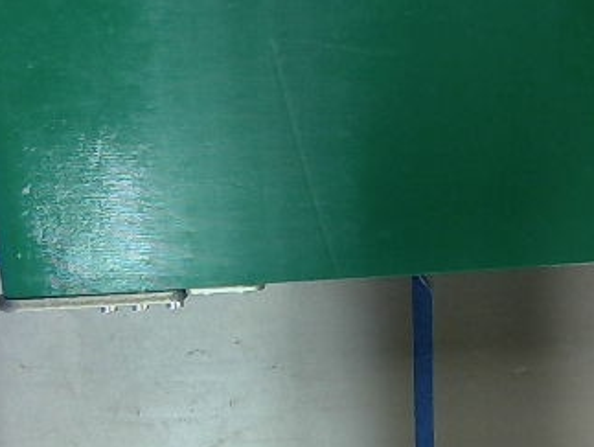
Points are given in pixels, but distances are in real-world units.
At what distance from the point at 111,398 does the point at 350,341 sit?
129 millimetres

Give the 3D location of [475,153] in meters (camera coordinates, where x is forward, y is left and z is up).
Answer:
(0.356, -0.075, 0.029)

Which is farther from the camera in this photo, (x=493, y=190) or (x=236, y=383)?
(x=236, y=383)

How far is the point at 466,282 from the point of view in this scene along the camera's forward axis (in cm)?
43.3

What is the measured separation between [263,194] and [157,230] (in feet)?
0.157

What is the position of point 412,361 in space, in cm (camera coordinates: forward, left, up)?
(43.9, -6.0, -7.2)

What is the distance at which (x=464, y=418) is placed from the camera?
0.442 m

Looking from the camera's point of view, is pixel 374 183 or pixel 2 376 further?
pixel 2 376

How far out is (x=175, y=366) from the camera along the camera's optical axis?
44.5cm

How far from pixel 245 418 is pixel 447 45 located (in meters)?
0.219

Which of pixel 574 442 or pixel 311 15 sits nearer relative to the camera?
pixel 311 15

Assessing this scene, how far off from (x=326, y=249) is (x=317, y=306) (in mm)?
82

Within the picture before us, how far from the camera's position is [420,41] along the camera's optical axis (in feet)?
1.156

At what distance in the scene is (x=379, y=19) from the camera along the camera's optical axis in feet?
1.156

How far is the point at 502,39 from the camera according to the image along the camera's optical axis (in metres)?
0.351

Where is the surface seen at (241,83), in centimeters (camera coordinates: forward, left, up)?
(35.8, 2.2, 5.7)

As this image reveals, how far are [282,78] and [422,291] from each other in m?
0.141

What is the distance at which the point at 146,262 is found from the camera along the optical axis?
1.201ft

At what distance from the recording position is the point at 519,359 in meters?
0.437

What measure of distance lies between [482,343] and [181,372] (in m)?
0.158

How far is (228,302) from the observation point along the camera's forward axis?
44.0cm
